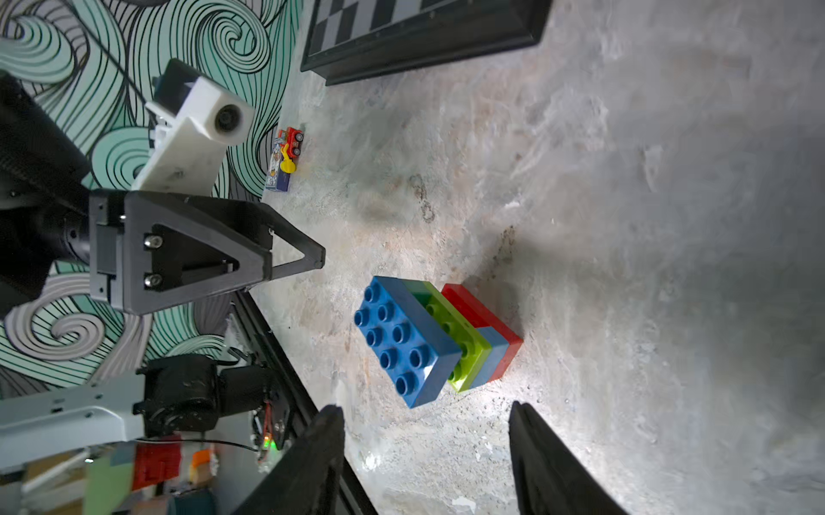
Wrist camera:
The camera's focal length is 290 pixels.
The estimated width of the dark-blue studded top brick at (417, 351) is 3.4 cm.
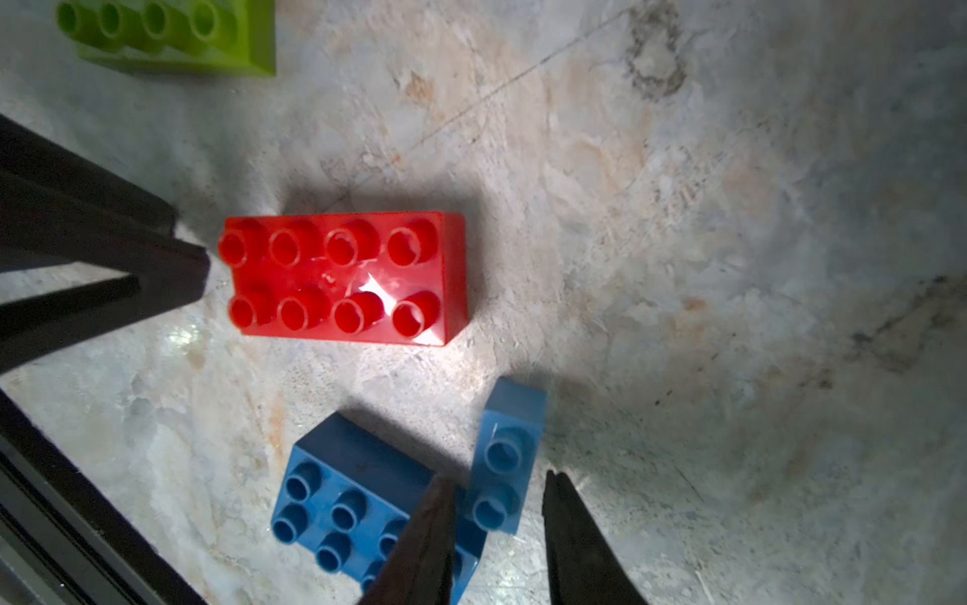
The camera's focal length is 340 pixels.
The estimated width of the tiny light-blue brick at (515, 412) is 1.6 cm.
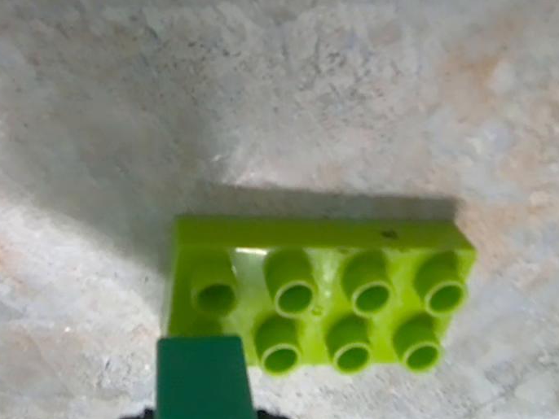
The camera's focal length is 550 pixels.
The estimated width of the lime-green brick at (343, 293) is 3.2 cm.
